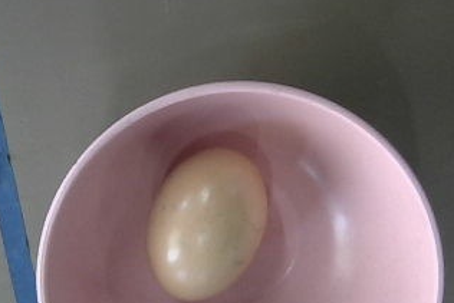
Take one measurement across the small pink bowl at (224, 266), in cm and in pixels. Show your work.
Physical size ~ 13.2 cm
Edge pixels: (39, 266), (441, 266)
Size in pixels = 441 - 39 = 402 px
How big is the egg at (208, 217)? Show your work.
Physical size ~ 5.8 cm
Edge pixels: (181, 299), (231, 149)
Size in pixels = sqrt((231 - 181)**2 + (299 - 149)**2) = 158 px
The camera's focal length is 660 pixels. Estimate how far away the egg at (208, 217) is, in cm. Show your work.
Depth = focal length * physical size / size in pixels = 660 * 5.8 / 158 = 24.2 cm
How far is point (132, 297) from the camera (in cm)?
25.9
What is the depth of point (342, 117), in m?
0.21
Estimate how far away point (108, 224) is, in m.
0.25
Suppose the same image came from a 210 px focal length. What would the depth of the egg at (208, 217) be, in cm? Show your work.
Depth = focal length * physical size / size in pixels = 210 * 5.8 / 158 = 7.7 cm
